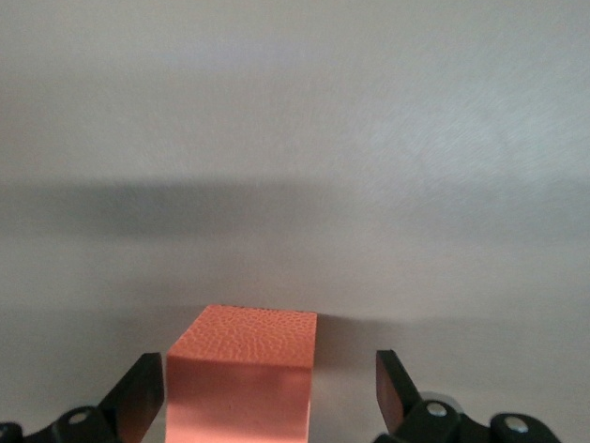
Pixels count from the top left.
What's the depth to the spot at column 566, row 128 (cm)? Leave out the unit. -> 17.4
Tell me the distance from the camera to the spot at column 443, row 17. In cm, please. Leave out the unit. -> 17.2
Judge whether the spot at column 456, row 215 lies more than 40 cm away from the camera. Write 1 for yes and 0 for no. -> 0
Find the depth of the spot at column 335, row 309. In cm, please. Leave out the unit. -> 19.5
depth of the spot at column 138, row 396
In cm, please. Leave out the unit. -> 12.3
what's the real distance the spot at column 335, row 309 to the spot at column 536, row 353
In cm, please. Leave out the unit. -> 10.8
Let me know the depth of the spot at column 536, row 353. In cm, please. Leave out the unit. -> 18.9
